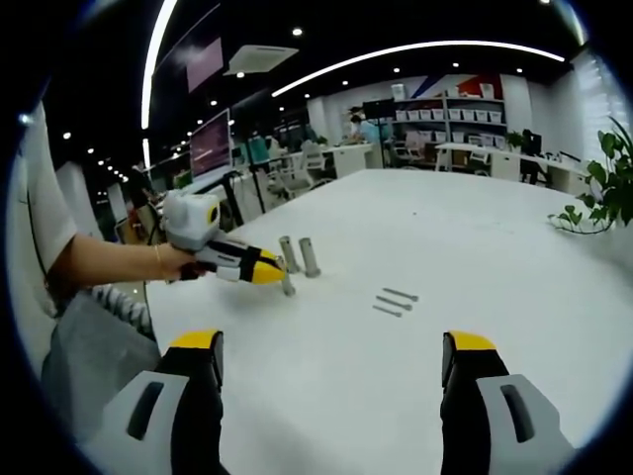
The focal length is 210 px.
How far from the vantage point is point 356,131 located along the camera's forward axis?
4403mm

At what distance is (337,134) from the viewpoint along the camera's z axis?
19.028ft

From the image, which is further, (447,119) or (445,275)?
(447,119)

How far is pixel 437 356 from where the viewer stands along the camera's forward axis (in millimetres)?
175

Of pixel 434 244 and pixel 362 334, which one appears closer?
pixel 362 334

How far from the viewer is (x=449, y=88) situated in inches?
133.61

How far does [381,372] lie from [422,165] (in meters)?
4.978

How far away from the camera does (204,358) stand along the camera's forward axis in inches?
2.78

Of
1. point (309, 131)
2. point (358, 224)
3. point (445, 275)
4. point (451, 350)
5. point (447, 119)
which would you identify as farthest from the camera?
point (309, 131)

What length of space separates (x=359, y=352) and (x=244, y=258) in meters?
0.196

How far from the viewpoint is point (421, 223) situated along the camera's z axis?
17.67 inches

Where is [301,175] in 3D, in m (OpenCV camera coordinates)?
(-0.301, -0.795, 2.414)

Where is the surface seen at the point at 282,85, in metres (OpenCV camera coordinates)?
(-1.144, -4.074, 4.260)

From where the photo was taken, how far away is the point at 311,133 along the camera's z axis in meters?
5.546

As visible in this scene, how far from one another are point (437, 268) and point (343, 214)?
330 mm

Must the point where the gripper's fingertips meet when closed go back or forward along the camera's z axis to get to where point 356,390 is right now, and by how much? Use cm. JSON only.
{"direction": "forward", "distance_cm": 4.0}

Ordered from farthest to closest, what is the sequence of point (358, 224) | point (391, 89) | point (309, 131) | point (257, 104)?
point (309, 131)
point (391, 89)
point (257, 104)
point (358, 224)

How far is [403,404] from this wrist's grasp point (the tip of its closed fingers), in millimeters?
110

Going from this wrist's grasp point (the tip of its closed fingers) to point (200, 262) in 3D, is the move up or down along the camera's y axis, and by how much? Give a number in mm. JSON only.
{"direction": "up", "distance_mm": 33}

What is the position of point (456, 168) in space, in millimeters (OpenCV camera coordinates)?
(3027, -1707, 3988)

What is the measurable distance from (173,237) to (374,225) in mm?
410

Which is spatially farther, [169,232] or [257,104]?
[257,104]

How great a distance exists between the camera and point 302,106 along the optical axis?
18.501 ft

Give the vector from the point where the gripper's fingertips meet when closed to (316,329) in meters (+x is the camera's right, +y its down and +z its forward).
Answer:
(-0.017, 0.048, 0.122)

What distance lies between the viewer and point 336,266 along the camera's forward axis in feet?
1.191

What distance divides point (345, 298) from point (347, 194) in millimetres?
528

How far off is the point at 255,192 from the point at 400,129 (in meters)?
4.425
